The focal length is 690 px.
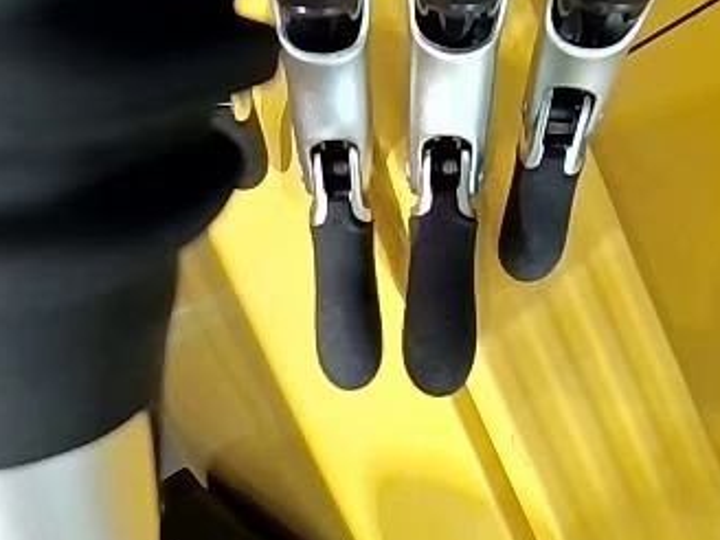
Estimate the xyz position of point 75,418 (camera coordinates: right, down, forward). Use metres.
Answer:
(-0.026, 0.014, 0.065)

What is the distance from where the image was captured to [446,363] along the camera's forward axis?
0.13 m

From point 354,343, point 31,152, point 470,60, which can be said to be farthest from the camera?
point 354,343

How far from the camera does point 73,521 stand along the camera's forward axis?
2.81 inches

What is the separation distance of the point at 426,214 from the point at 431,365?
0.095 feet

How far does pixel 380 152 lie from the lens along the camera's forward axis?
5.76 inches

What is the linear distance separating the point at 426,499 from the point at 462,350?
0.227ft

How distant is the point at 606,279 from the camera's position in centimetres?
14.7

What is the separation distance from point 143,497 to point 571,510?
3.97 inches

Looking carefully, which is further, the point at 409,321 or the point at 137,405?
the point at 409,321

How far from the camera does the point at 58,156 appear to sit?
52mm

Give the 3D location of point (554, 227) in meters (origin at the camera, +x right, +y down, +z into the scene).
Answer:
(0.037, -0.008, 0.130)

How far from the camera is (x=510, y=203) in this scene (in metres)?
0.13

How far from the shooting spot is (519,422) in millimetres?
143

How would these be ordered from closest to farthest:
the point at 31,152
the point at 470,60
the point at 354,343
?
the point at 31,152 → the point at 470,60 → the point at 354,343

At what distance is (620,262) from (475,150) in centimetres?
4.6

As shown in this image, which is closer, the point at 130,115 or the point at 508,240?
the point at 130,115

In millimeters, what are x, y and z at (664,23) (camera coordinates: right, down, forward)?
(212, -172, 474)

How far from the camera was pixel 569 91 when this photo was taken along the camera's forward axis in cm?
11.6

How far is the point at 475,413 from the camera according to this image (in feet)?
0.50

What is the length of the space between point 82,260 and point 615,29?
8.7 cm

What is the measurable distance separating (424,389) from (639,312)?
5.4cm
